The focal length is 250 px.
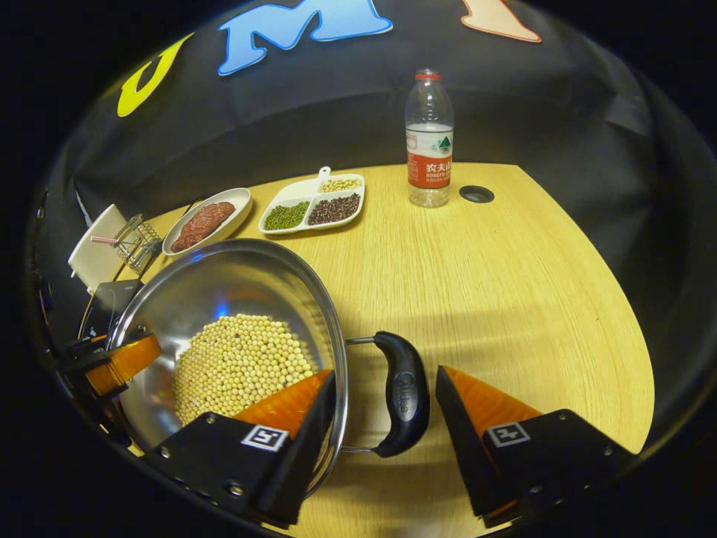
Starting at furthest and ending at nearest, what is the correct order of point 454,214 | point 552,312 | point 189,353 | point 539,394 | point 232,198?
point 232,198 > point 454,214 > point 189,353 > point 552,312 > point 539,394

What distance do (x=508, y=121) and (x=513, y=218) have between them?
24.9 cm

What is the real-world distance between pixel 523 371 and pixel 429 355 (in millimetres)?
80

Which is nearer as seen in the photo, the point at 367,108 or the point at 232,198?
the point at 367,108

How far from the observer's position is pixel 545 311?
0.549ft

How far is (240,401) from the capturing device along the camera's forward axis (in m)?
0.159

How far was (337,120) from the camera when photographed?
366 millimetres

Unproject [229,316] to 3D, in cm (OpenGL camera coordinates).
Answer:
(-13.8, -5.5, -22.6)

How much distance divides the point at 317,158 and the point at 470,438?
0.518m

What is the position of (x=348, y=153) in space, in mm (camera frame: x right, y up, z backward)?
(-25, 258, -426)

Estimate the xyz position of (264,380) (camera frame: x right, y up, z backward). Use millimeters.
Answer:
(-81, -104, -171)

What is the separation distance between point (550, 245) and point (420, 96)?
25.3 centimetres

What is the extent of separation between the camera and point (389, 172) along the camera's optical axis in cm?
41.5

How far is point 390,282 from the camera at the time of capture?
0.234 metres

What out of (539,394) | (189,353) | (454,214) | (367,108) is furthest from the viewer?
(367,108)

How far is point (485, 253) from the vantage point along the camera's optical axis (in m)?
0.233

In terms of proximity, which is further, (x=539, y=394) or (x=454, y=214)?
(x=454, y=214)

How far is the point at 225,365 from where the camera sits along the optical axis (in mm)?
186

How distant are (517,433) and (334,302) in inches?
7.80

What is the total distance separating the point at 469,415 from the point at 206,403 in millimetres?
220

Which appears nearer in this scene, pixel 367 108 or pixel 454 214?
pixel 454 214

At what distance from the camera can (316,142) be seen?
40.8cm

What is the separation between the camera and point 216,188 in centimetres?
50.9
